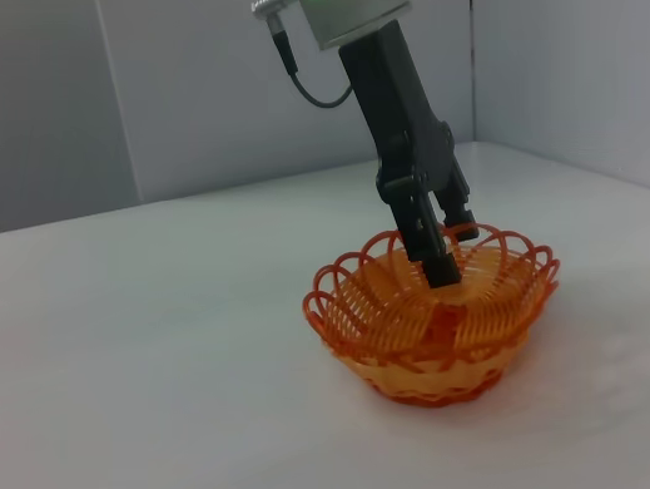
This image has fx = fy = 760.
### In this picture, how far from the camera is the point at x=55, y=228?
approximately 74.8cm

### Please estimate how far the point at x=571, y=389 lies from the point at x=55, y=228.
approximately 54.4cm

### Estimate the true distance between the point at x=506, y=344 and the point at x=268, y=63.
approximately 53.1cm

